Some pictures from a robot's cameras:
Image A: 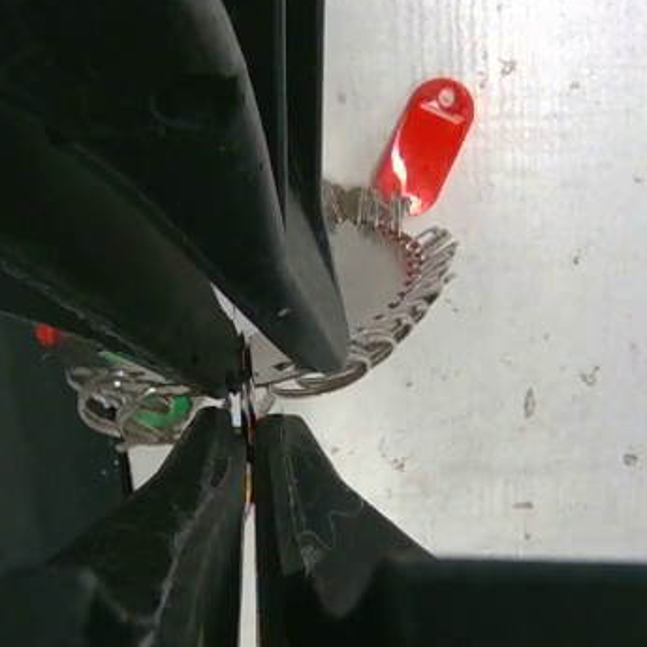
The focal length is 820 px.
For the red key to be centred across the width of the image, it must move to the left.
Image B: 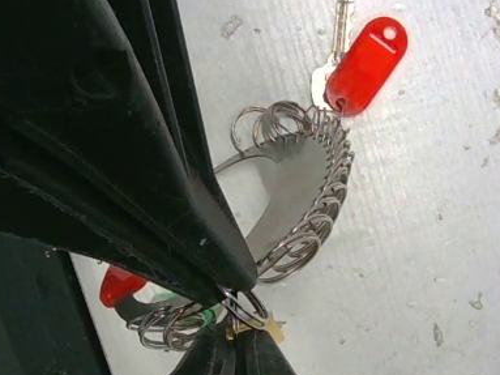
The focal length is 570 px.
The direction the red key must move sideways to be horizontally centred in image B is left.
